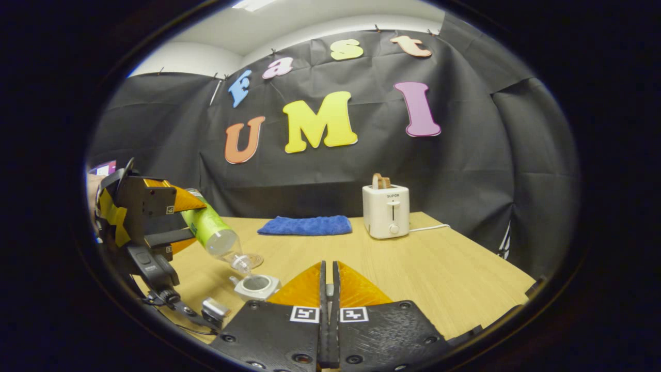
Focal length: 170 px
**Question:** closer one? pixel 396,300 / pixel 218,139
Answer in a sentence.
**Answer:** Of pixel 218,139 and pixel 396,300, the one nearer the lens is pixel 396,300.

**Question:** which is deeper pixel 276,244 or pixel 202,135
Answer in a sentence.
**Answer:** Of pixel 276,244 and pixel 202,135, the one farther from the camera is pixel 202,135.

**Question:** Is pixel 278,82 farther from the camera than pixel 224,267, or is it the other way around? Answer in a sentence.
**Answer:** Comparing how far pixel 278,82 and pixel 224,267 are from the camera, the farther is pixel 278,82.

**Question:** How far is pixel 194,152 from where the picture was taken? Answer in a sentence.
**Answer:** Looking through the camera, pixel 194,152 is about 858 mm away.

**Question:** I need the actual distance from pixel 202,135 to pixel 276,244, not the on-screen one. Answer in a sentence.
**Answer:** In the real scene, pixel 202,135 and pixel 276,244 are separated by 1153 mm, point to point.

